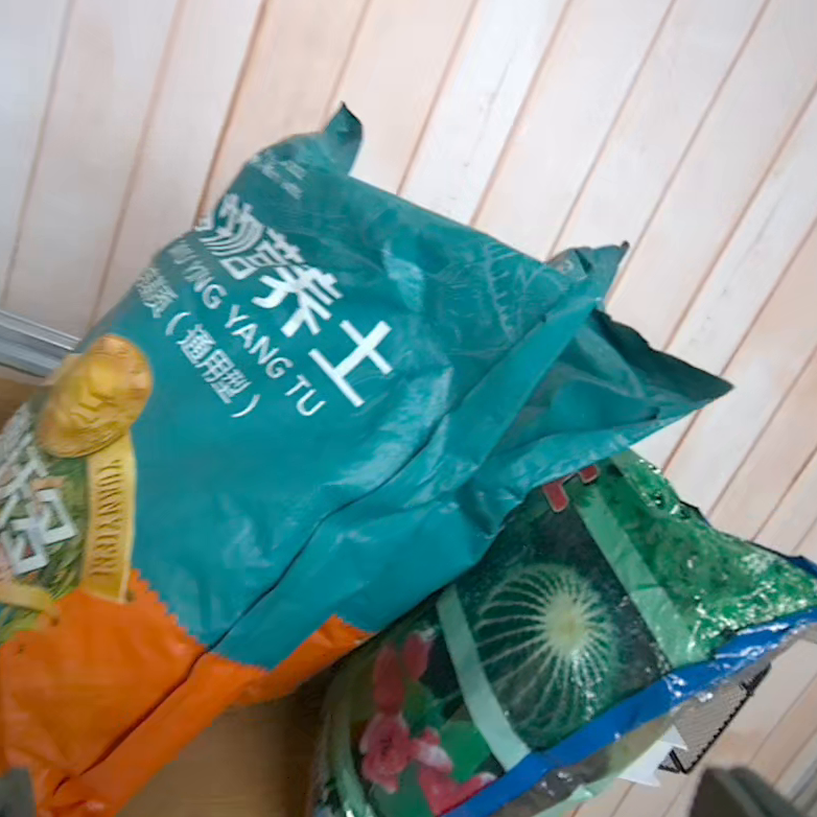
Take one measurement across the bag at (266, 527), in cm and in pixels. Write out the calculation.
True size ≈ 17.8 cm
Edges: (114, 309), (351, 648)
Size in pixels = √((351 − 114)² + (648 − 309)²) = 414 px
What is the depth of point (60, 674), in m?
0.247
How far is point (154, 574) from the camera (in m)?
0.249
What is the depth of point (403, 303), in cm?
26.2
